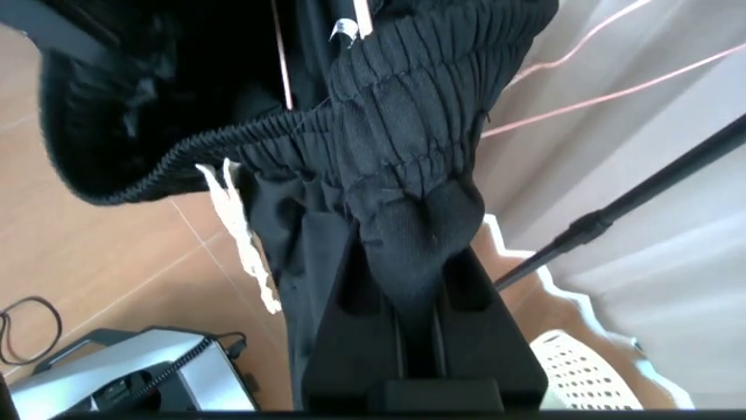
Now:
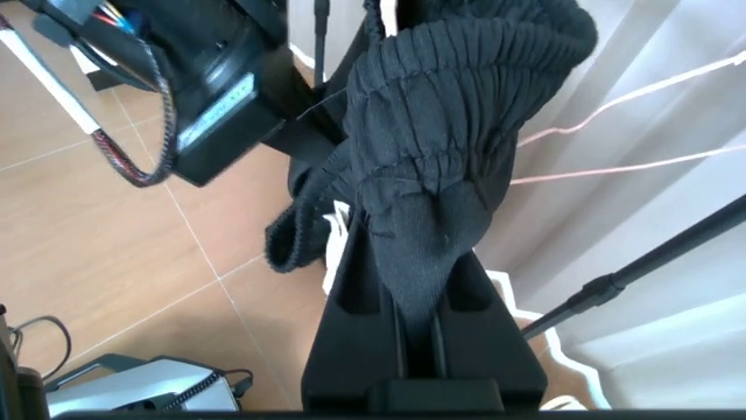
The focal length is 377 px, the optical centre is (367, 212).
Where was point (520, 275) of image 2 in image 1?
[507, 216]
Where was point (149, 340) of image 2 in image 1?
[140, 310]
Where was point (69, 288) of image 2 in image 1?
[50, 267]
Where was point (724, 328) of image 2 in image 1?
[711, 252]
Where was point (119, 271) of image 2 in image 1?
[99, 245]
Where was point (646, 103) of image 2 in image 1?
[637, 19]
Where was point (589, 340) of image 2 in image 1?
[579, 271]
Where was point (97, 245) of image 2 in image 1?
[72, 221]
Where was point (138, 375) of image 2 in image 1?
[129, 347]
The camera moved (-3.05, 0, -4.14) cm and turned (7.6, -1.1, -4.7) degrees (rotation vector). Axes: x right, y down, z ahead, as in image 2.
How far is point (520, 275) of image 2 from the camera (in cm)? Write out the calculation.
Same point in image 1: (507, 216)
Lens distortion: small
Without the rotation = (507, 216) rotated by (-7.6, 1.1, 4.7) degrees = (514, 279)
Shift in x = 514 - 520 = -6 px, too small to triangulate
Depth ~ 133.7 cm
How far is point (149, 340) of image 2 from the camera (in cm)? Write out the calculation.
Same point in image 1: (140, 310)
Lens distortion: small
Without the rotation = (140, 310) rotated by (-7.6, 1.1, 4.7) degrees = (131, 344)
Shift in x = 131 - 149 = -18 px
Pixels from centre = 131 - 367 = -236 px
Depth = (focal length * move right - pixels from centre * move ahead) / shift = (377 * (-3.05) - (-236) * (-4.14)) / (-18) = (-1149.85 - 977.04) / (-18) = -2126.89 / (-18) = 118.2 cm
